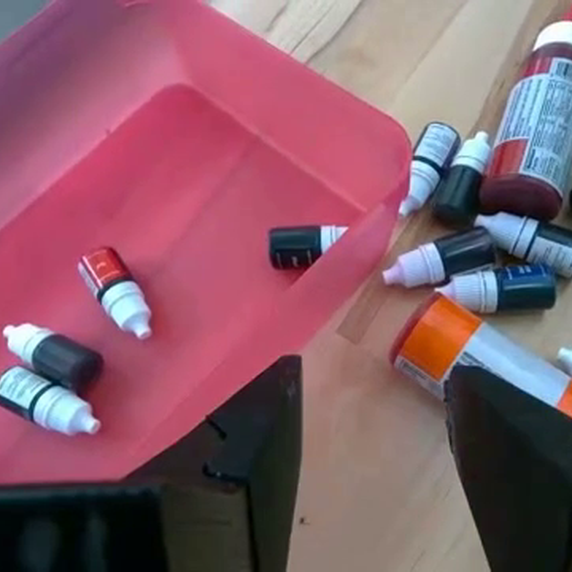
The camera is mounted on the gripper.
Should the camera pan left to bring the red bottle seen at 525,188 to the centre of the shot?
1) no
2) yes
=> 1
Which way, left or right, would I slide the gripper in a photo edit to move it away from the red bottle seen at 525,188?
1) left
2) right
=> 1
